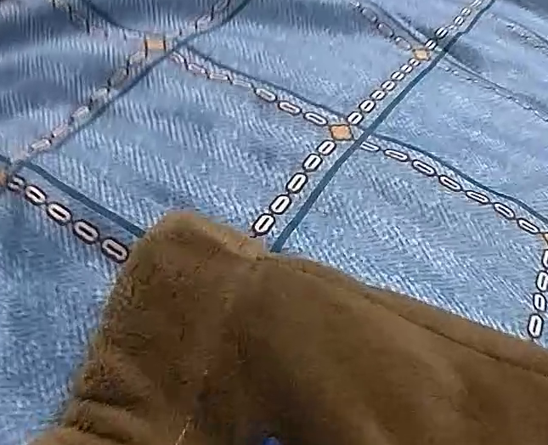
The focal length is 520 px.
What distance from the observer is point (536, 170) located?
29.3 cm

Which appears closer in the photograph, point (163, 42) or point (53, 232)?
point (53, 232)

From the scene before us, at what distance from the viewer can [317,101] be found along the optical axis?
0.298 m

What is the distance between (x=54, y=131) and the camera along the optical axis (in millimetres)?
260

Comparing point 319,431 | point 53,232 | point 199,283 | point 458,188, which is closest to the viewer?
point 319,431

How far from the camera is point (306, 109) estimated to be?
29.0 cm

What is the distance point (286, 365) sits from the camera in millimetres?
144

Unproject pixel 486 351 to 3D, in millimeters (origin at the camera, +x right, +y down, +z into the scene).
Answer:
(73, 44, 166)

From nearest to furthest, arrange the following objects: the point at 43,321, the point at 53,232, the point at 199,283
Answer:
the point at 199,283 → the point at 43,321 → the point at 53,232

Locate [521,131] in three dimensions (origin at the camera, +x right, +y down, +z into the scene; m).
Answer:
(0.161, -0.066, 0.320)

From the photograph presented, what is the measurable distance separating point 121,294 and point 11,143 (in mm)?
149

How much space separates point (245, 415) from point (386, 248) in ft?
0.401

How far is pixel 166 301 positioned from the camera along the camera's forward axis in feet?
0.506

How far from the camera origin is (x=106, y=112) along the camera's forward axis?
0.275 m

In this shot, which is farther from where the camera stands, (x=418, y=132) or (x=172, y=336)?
(x=418, y=132)

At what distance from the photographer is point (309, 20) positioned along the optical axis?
350 millimetres

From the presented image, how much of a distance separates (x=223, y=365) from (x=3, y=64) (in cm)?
25.6

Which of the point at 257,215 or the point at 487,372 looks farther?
the point at 257,215

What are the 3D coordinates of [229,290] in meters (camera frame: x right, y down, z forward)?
(-0.014, 0.020, 0.157)

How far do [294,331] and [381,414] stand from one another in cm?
3.5

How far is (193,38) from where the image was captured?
32.0 centimetres

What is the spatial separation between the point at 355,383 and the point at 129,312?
71 mm

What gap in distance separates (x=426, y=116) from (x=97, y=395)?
0.815 ft
